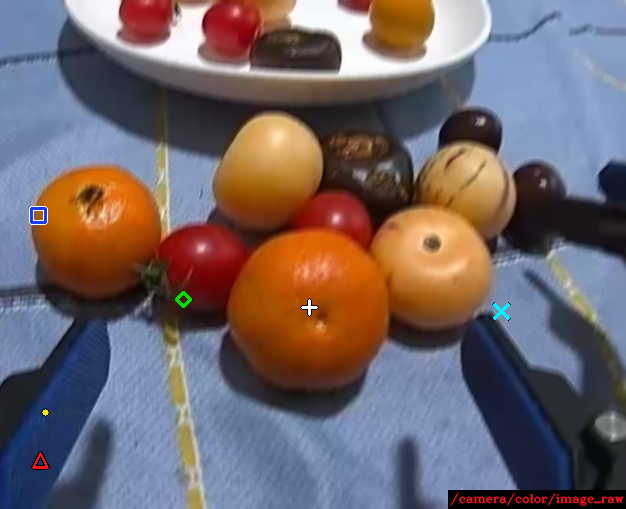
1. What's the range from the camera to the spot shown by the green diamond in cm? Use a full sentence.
The distance from the camera to the spot shown by the green diamond is 15.7 cm.
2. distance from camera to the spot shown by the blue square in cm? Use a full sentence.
The distance between the camera and the spot shown by the blue square comes out to 14.9 cm.
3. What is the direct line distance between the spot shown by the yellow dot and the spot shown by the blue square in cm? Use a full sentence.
Between the spot shown by the yellow dot and the spot shown by the blue square, the distance is 8.9 cm.
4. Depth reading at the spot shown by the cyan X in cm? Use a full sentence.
The range from the camera to the spot shown by the cyan X is 18.7 cm.
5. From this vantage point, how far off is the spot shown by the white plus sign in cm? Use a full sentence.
Seen from the camera, the spot shown by the white plus sign lies at a depth of 13.5 cm.
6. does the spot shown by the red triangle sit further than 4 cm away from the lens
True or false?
true
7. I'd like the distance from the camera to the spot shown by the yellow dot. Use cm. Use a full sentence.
The distance between the lens and the spot shown by the yellow dot is 8.0 cm.
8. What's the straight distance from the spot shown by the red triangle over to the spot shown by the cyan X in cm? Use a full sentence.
Between the spot shown by the red triangle and the spot shown by the cyan X, the distance is 16.2 cm.
